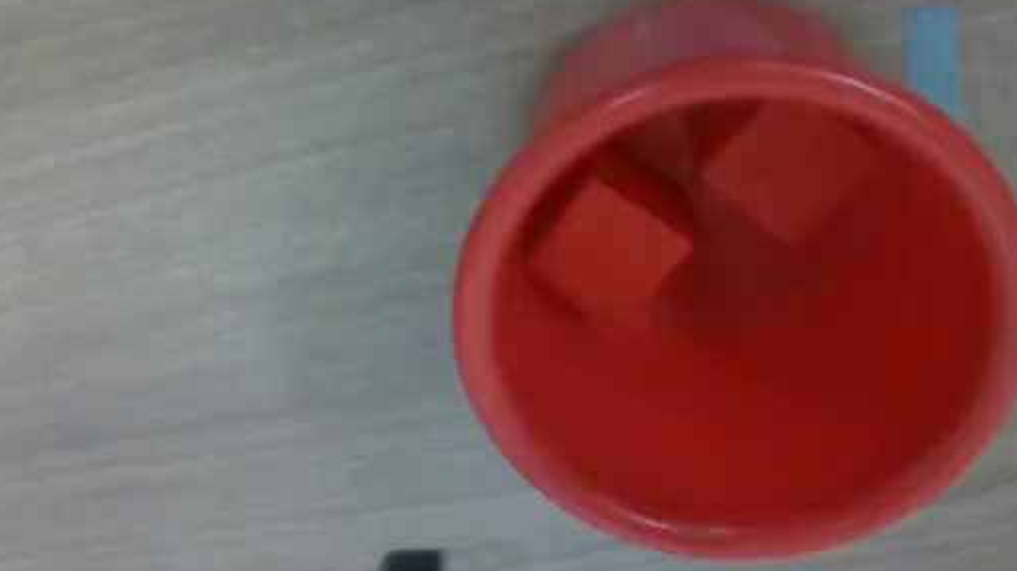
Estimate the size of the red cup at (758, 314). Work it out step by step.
Actual span: about 9.5 cm
Edge pixels: (524, 144), (966, 465)
Span in the image = sqrt((966 - 524)^2 + (465 - 144)^2) = 546 px
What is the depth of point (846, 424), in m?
0.237
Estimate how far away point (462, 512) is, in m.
0.314
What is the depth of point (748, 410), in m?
0.254
